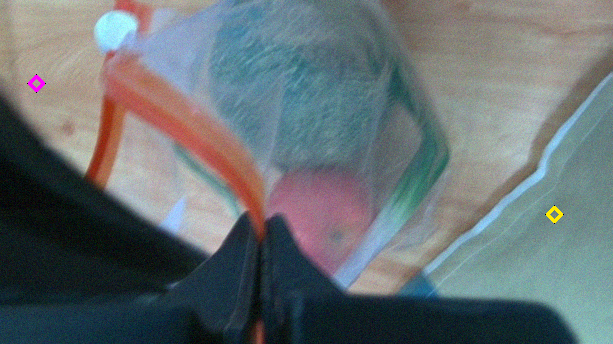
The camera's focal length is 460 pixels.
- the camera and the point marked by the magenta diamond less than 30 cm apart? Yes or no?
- No
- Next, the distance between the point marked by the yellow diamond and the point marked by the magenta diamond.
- 46.9 cm
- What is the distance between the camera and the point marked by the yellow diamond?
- 27.9 cm
